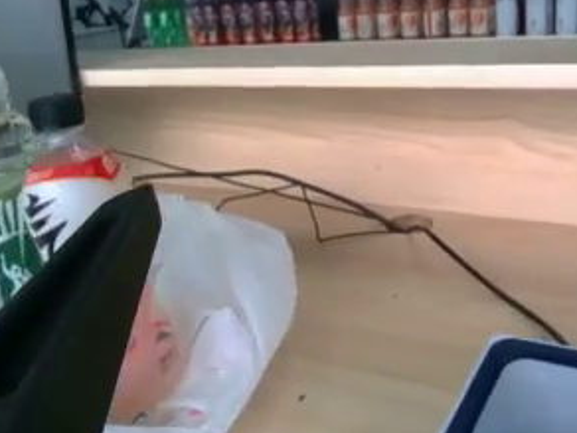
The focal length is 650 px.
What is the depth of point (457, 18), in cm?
195.5
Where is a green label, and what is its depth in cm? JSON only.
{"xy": [10, 252], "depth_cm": 48.0}
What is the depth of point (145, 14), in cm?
229.9
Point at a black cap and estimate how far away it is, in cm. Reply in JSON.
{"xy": [56, 111], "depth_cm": 37.1}
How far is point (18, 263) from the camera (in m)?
0.484
